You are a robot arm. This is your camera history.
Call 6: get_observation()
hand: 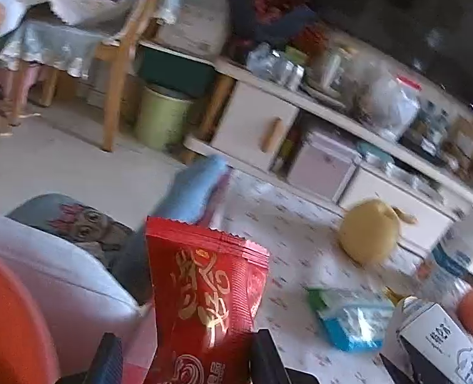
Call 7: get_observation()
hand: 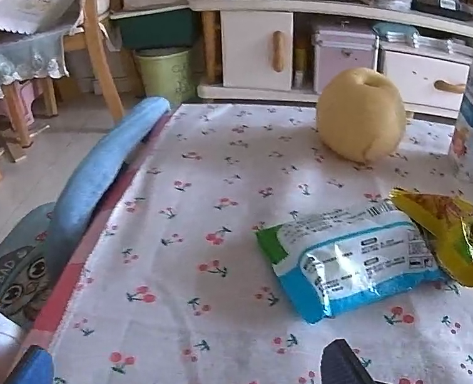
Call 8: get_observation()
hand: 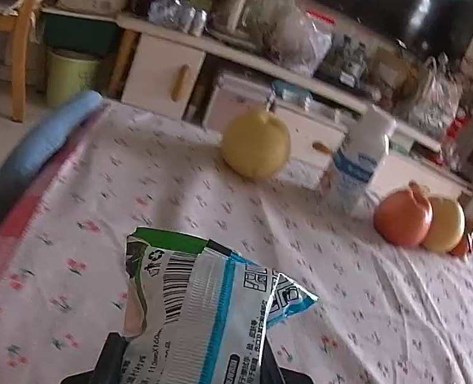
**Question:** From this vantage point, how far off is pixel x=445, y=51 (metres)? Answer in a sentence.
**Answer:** It's about 1.61 m away.

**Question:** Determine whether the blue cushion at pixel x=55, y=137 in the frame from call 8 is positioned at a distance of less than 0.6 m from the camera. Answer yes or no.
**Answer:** Yes.

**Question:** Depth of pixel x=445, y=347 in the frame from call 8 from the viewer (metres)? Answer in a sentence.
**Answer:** It's 0.32 m away.

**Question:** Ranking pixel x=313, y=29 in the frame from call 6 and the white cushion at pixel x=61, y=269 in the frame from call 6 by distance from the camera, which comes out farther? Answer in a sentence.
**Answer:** I'd go with pixel x=313, y=29 in the frame from call 6.

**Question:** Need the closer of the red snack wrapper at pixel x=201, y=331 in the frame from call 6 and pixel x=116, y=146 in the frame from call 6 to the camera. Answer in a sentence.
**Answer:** I'd say the red snack wrapper at pixel x=201, y=331 in the frame from call 6.

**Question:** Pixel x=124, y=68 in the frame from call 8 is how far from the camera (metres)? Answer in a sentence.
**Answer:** The camera is 1.35 m from pixel x=124, y=68 in the frame from call 8.

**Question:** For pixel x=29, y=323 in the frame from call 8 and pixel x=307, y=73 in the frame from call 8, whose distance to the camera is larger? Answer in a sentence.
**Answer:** Pixel x=307, y=73 in the frame from call 8 is further away.

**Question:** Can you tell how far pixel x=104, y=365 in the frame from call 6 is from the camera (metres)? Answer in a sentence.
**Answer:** It's roughly 0.09 m from the lens.

